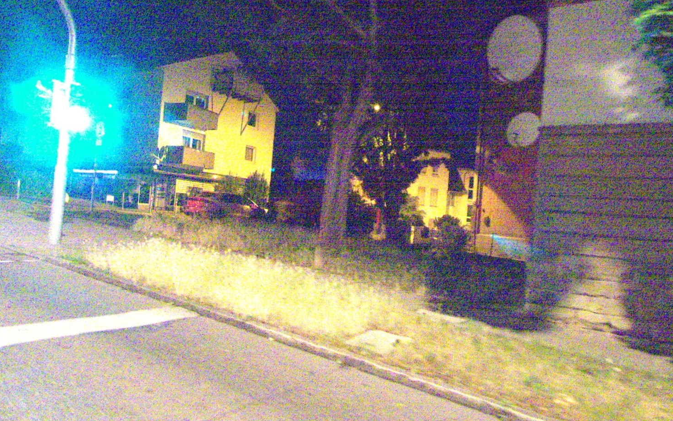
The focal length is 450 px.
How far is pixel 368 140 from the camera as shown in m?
12.3

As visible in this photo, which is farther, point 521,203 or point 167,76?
point 167,76

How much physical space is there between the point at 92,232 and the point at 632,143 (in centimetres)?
1193

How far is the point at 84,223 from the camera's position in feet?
44.6

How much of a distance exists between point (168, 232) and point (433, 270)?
285 inches

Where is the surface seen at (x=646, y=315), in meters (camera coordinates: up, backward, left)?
(-1.41, -6.12, -4.32)

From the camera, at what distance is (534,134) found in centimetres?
774

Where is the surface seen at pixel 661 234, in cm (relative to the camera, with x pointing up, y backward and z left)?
(-32, -613, -455)

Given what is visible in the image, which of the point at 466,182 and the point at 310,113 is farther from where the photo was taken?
the point at 466,182

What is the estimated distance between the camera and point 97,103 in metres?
33.7

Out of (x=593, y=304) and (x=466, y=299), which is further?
(x=466, y=299)

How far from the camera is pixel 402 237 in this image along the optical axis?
59.1 ft

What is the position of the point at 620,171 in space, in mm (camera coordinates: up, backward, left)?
(549, -6425, -4165)

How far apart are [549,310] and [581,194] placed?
177 centimetres

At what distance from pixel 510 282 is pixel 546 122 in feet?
15.0

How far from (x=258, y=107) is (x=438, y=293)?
31040 millimetres

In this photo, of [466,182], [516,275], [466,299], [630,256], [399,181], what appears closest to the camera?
[630,256]

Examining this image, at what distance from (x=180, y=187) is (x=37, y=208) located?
46.2ft

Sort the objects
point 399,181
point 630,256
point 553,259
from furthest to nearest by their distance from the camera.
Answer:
1. point 399,181
2. point 553,259
3. point 630,256

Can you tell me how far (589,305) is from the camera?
21.4 ft

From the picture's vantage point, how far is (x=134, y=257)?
25.5 ft

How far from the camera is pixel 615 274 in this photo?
20.8ft

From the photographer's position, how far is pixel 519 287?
10.4 meters
